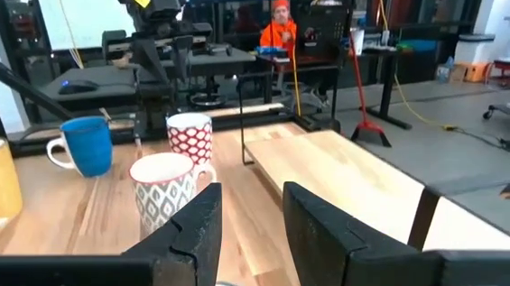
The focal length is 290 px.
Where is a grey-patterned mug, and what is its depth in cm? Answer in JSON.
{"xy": [163, 173], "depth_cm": 37.9}
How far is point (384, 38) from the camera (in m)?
2.820
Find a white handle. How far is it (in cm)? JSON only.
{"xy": [55, 143], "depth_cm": 54.9}
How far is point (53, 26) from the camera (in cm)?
268.8
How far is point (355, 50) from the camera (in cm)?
237.2
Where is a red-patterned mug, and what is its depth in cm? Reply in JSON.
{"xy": [190, 130], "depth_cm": 51.0}
